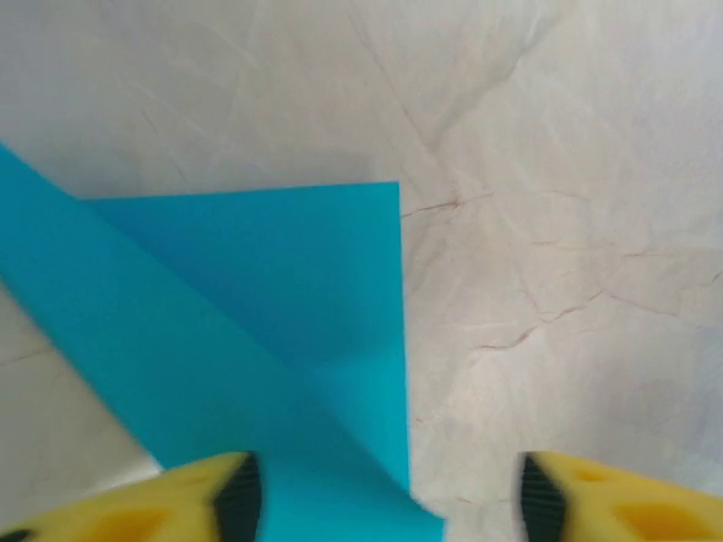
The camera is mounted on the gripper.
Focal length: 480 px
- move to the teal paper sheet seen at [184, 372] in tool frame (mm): 42 left, 15 up, 14 forward
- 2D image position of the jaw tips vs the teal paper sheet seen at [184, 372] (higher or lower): lower
